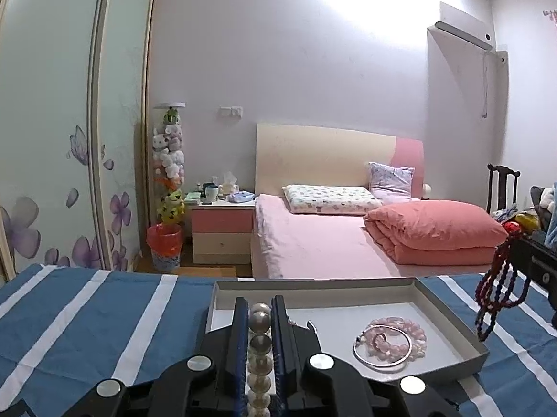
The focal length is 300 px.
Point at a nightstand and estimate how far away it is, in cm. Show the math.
Pixel: (221, 226)
Endpoints: (220, 263), (221, 200)
Size in pixels = sqrt((221 - 220)**2 + (263 - 200)**2) = 63 px
Real size ~ 46.3 cm
Distance from the camera = focal length * real size / size in pixels = 300 * 46.3 / 63 = 220.5 cm
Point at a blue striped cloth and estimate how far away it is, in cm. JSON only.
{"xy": [54, 331], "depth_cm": 30.6}
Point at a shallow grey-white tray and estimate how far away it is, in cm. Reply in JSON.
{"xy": [341, 308], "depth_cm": 40.9}
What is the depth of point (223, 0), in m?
1.823
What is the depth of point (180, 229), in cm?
207.4
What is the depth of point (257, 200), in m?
2.161
